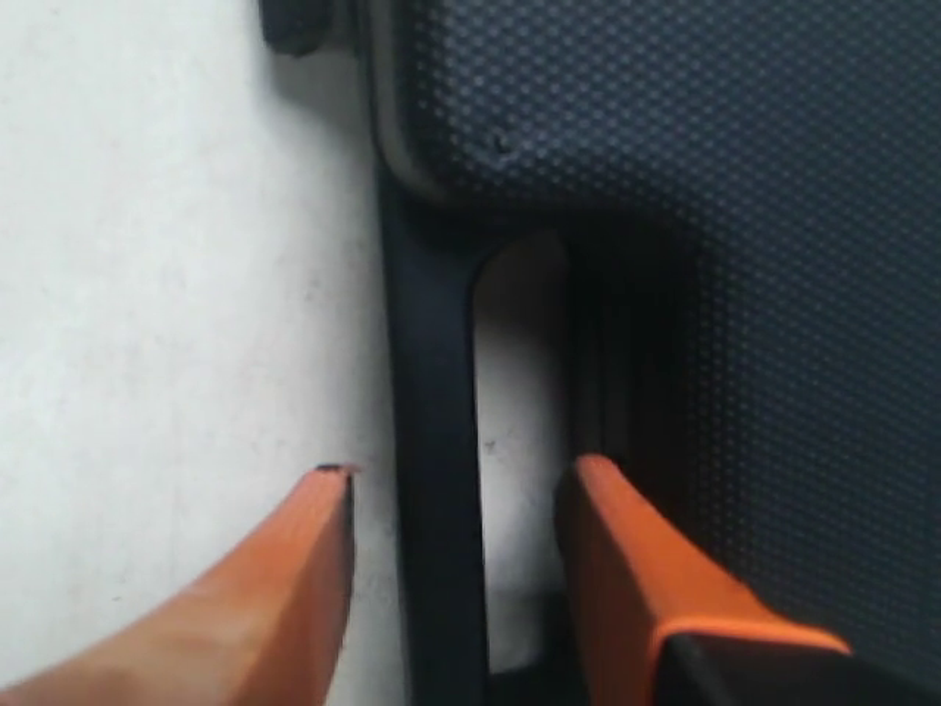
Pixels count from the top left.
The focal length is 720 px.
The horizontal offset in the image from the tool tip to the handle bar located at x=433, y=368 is 0.5cm to the left.
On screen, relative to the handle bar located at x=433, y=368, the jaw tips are lower.
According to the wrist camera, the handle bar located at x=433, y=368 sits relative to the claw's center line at 2.5cm up.
